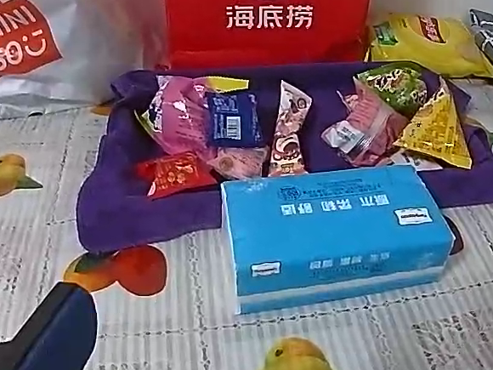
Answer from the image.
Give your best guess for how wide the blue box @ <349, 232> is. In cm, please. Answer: 9.2cm
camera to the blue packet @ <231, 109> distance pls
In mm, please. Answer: 470mm
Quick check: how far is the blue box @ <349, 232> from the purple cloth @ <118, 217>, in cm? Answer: 17.8cm
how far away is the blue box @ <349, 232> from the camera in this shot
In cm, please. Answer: 35.0cm
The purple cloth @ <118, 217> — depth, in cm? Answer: 38.6cm
